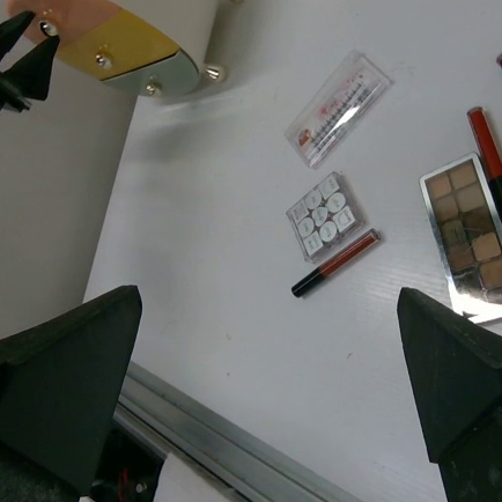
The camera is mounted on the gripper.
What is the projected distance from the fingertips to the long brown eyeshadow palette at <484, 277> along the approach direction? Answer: 11.5 cm
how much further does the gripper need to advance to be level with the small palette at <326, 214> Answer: 22.6 cm
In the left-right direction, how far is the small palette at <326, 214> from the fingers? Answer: right 4.6 cm
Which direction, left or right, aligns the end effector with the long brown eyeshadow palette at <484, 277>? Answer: right
